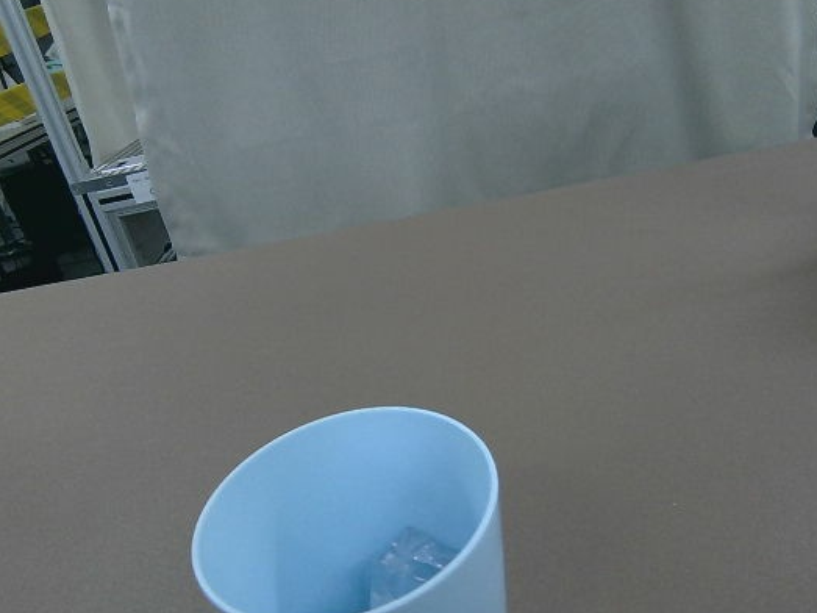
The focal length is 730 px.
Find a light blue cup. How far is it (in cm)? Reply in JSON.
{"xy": [292, 529], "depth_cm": 21.2}
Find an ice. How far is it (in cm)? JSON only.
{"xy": [414, 557], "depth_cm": 21.5}
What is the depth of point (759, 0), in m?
0.988
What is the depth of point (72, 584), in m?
0.297
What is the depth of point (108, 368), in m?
0.472
